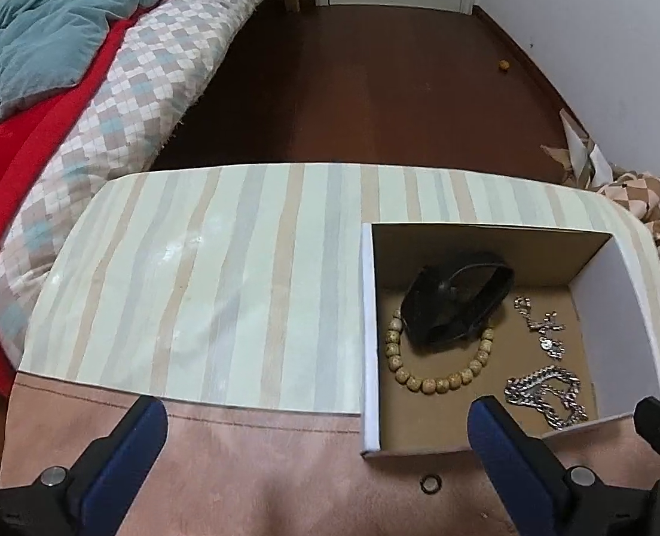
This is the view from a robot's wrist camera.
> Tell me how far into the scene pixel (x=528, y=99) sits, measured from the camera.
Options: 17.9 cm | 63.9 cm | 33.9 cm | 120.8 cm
120.8 cm
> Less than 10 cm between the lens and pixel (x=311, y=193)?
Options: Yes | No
No
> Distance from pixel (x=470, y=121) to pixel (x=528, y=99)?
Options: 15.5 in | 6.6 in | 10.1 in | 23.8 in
15.5 in
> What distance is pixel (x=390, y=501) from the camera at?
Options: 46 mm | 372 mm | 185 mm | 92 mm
185 mm
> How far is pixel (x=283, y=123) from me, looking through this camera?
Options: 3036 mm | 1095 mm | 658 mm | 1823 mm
1095 mm
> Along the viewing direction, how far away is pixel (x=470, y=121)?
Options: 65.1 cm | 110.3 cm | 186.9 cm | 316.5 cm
110.3 cm
